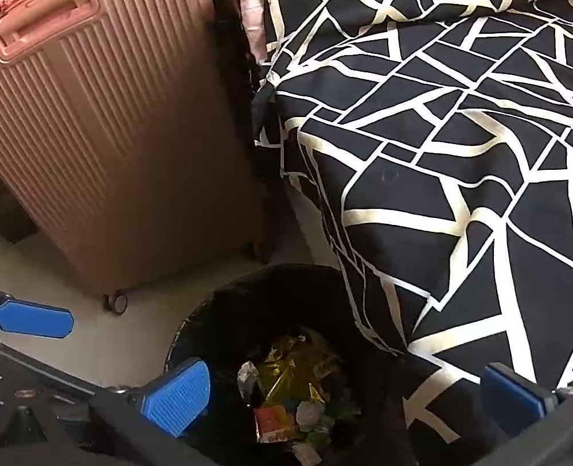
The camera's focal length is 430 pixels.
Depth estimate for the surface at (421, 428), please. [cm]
20.0

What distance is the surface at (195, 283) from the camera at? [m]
1.048

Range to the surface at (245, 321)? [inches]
22.9

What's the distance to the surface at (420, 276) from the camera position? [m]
0.213

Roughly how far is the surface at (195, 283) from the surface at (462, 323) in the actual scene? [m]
0.913

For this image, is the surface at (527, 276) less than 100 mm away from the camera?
nope

